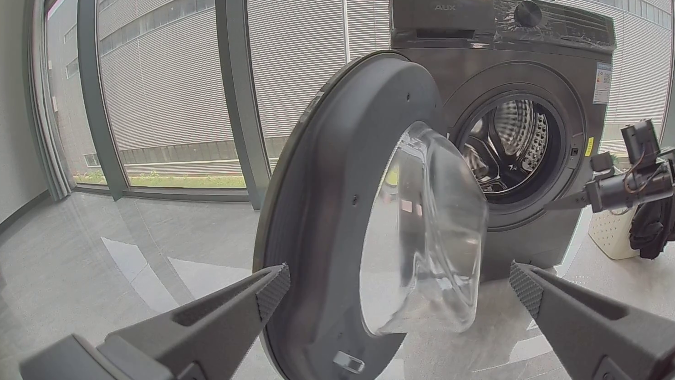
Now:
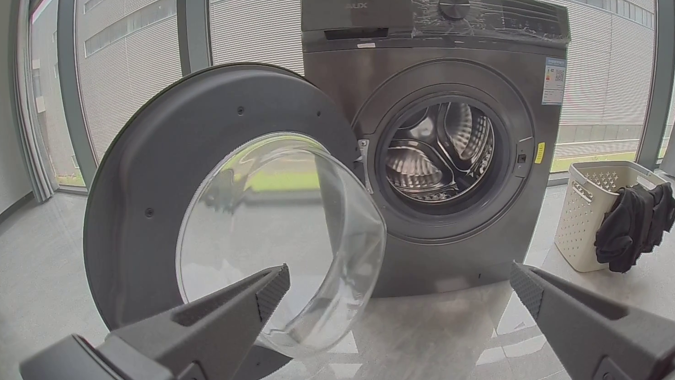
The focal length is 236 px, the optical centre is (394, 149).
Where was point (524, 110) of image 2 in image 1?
[578, 108]
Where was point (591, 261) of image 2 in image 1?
[625, 248]
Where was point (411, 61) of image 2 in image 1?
[493, 61]
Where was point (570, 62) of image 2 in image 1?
hidden
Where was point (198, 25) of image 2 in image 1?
[237, 20]
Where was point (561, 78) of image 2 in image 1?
[608, 80]
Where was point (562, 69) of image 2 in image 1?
[609, 72]
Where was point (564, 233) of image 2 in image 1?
[598, 224]
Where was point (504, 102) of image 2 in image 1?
[564, 100]
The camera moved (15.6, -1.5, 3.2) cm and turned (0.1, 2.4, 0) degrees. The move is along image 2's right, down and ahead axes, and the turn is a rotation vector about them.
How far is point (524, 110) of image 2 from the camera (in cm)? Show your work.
Match in image 1: (578, 108)
Lens distortion: too large to triangulate
Estimated depth ≈ 49.2 cm
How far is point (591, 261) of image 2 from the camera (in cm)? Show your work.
Match in image 1: (625, 248)
Lens distortion: too large to triangulate
Estimated depth ≈ 63.6 cm
